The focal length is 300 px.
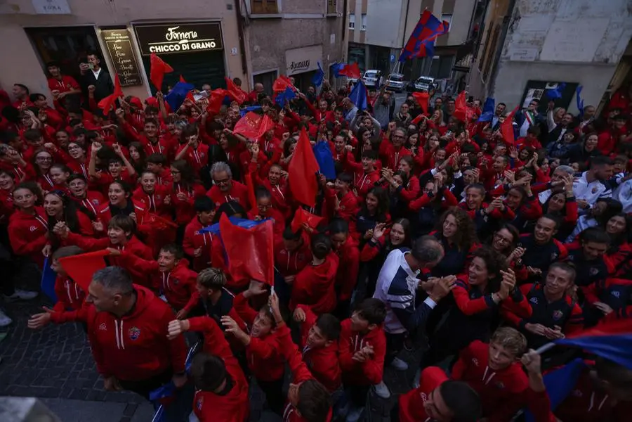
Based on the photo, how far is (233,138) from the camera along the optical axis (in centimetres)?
662

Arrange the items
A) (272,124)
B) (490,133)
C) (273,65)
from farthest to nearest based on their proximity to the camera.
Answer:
1. (273,65)
2. (490,133)
3. (272,124)

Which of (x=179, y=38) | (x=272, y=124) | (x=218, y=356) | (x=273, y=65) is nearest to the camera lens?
(x=218, y=356)

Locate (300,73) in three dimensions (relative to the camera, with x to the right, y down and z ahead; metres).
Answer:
(-1.00, -8.73, 19.20)

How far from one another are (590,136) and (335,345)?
8.61m

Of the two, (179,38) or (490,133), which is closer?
(490,133)

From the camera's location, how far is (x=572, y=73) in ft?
41.7

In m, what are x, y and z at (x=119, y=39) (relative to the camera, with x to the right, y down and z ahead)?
(-6.91, -6.02, 10.63)

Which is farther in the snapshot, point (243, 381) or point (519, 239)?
point (519, 239)

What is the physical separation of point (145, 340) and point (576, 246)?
518 cm

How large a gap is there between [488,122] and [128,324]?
35.5ft

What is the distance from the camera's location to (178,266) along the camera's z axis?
3514mm

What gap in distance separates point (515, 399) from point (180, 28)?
48.8ft

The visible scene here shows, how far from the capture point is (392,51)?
34.4m

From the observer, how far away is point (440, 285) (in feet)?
9.78

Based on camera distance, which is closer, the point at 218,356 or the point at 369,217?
the point at 218,356

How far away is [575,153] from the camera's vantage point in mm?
8031

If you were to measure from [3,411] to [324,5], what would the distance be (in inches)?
889

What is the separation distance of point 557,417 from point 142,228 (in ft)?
16.4

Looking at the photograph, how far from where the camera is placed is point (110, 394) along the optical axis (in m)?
3.72

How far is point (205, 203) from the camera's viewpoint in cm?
399

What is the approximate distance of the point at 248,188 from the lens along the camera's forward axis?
4348 mm

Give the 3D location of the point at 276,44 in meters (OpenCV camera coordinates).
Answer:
(-2.15, -8.99, 16.34)
